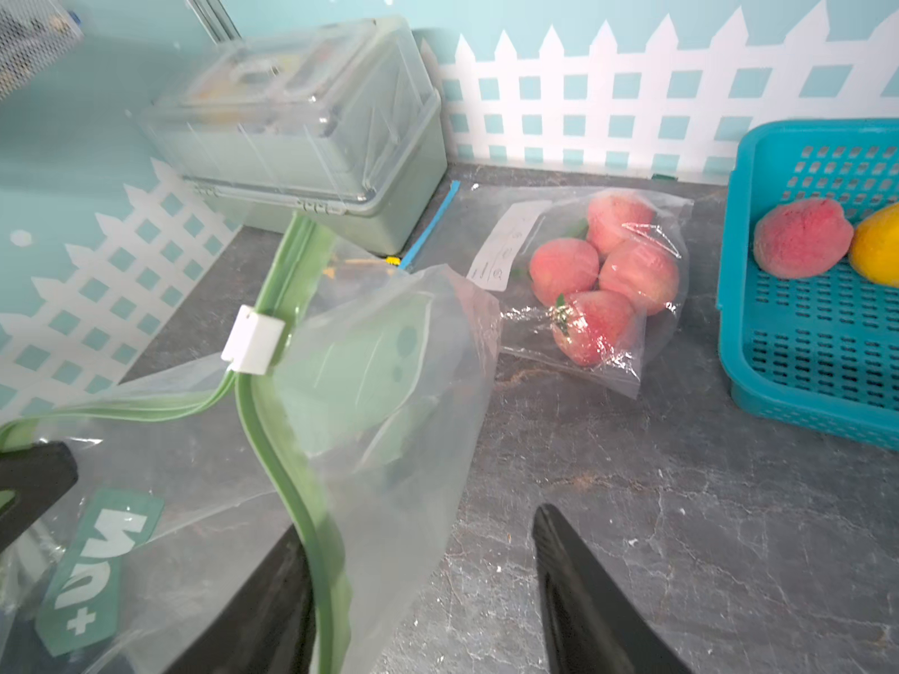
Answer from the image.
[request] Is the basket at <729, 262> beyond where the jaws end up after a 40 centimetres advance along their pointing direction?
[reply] No
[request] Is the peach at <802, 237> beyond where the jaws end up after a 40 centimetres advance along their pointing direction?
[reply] No
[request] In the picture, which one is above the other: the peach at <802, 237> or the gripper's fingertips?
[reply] The peach at <802, 237>
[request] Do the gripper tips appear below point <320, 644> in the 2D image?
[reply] No
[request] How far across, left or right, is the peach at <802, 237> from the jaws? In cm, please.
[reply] 33.0 to the right
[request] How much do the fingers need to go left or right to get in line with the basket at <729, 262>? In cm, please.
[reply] 23.7 to the right
